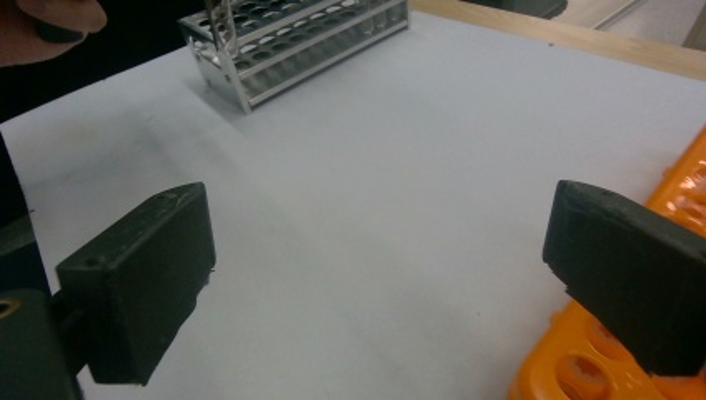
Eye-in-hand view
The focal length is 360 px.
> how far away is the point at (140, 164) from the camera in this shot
About 33.7 centimetres from the camera.
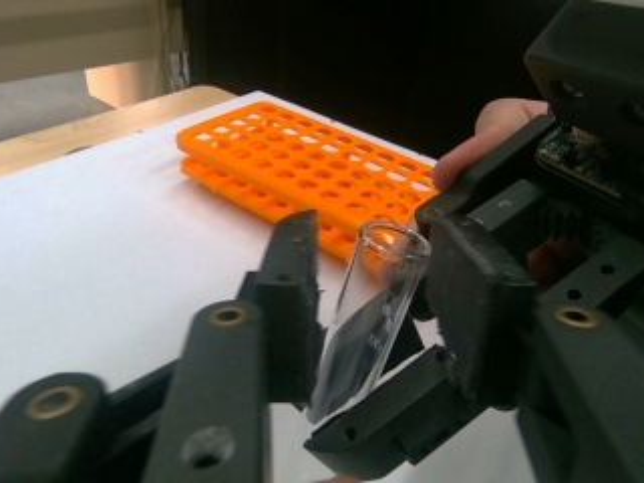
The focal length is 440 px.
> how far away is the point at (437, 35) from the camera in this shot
About 102.9 centimetres from the camera.
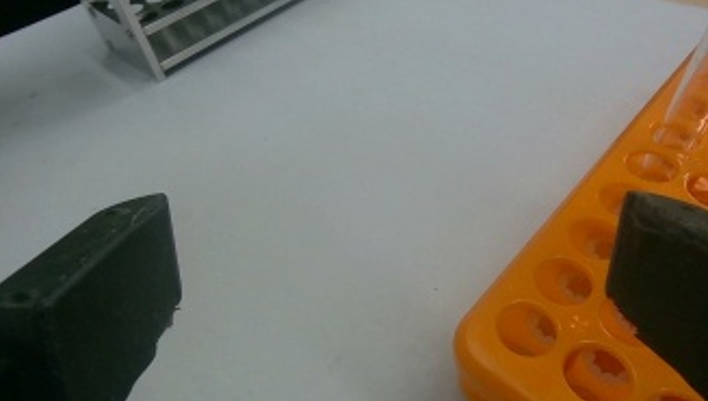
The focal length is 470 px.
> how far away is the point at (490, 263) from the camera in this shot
About 22.1 centimetres from the camera.
